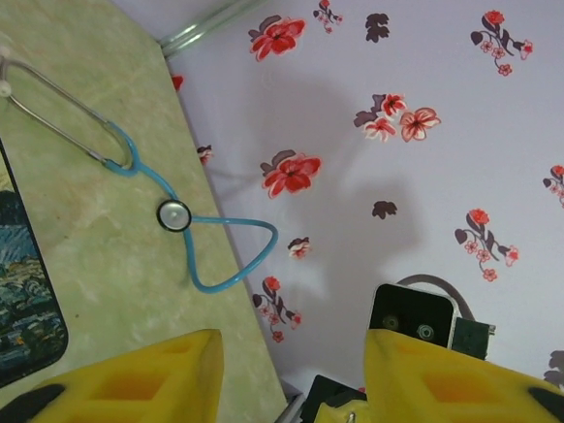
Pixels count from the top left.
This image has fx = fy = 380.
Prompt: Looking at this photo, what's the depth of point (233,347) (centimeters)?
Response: 52.2

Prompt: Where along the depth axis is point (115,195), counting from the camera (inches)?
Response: 17.0

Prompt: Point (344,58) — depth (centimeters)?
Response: 70.5

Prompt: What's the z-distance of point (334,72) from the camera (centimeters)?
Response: 70.8

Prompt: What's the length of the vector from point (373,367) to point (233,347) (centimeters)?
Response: 47.0

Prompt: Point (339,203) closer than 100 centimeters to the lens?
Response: Yes.

